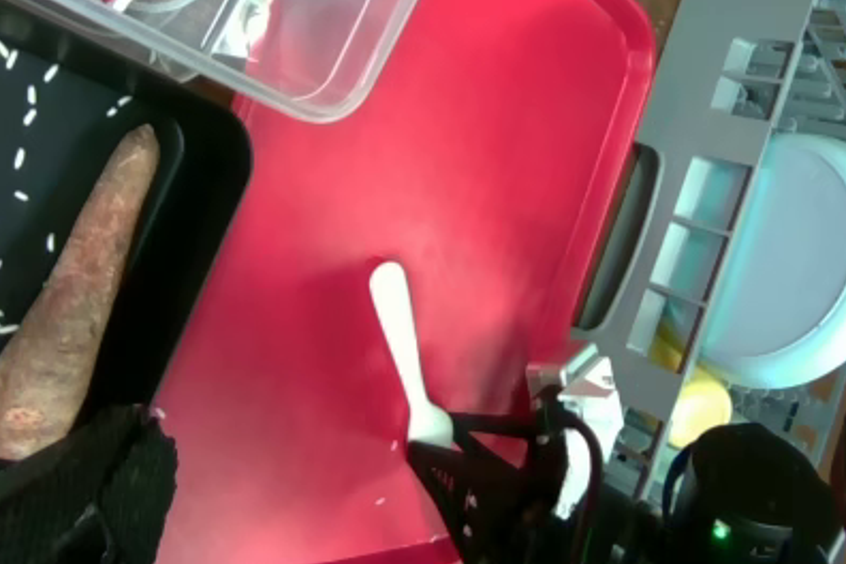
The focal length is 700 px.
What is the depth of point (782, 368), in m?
0.431
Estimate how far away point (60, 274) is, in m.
0.249
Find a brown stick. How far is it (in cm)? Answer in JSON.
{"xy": [35, 389], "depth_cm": 23.7}
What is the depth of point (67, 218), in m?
0.258
